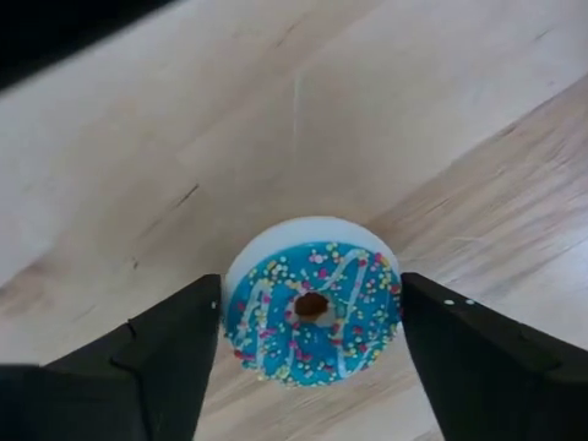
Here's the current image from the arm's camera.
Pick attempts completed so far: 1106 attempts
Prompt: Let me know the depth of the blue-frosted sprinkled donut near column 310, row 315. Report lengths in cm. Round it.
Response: 10

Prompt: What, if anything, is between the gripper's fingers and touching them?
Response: The gripper is holding a round item with a blue sprinkled donut design.

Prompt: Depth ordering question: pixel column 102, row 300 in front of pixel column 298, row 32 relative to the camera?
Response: no

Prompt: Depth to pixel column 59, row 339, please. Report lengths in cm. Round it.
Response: 12

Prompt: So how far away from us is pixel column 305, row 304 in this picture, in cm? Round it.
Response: 10

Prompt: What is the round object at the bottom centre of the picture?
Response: It is a round white item with a picture of a blue-frosted, sprinkled donut on its top.

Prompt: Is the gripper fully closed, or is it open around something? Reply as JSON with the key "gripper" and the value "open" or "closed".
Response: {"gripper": "open"}

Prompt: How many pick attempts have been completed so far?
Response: 1106 attempts

